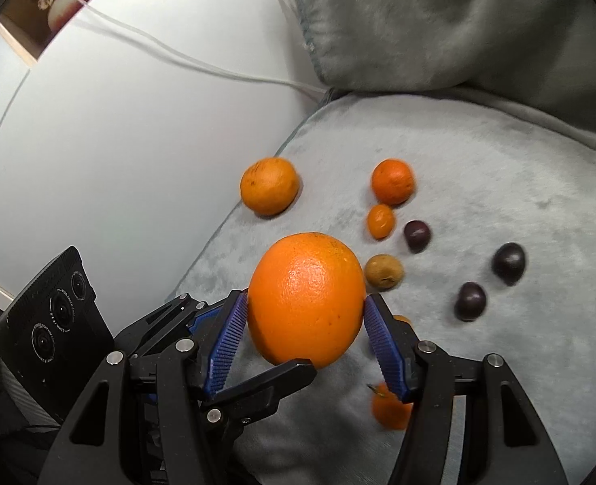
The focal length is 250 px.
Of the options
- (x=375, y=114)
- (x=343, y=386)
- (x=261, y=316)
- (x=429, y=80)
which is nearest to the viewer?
(x=261, y=316)

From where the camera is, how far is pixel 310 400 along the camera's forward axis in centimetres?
16.5

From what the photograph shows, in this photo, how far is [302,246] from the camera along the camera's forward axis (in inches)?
4.53

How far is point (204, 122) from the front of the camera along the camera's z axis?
0.286 m

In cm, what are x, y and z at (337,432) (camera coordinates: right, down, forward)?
(2.8, 13.8, 14.0)

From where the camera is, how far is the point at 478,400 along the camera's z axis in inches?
2.04

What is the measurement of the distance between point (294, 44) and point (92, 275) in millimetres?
458

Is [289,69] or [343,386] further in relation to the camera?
[289,69]

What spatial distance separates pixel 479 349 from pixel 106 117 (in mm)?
419

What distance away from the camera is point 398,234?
19.3 cm

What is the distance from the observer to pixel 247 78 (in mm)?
288

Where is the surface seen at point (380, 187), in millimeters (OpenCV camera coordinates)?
(69, -46, 198)

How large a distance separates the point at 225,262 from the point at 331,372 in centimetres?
18.9

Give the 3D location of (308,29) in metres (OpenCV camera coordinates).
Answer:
(0.013, -0.278, 0.238)

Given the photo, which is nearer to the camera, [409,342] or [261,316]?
[409,342]

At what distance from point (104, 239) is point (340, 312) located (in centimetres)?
32.5

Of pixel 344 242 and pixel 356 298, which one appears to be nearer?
pixel 356 298

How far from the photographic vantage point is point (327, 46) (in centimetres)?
24.5

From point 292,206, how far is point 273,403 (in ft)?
0.730

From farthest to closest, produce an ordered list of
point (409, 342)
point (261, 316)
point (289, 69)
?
point (289, 69) > point (261, 316) > point (409, 342)

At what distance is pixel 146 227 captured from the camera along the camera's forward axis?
298mm

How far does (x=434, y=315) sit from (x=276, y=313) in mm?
113

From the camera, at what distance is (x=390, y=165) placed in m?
0.194
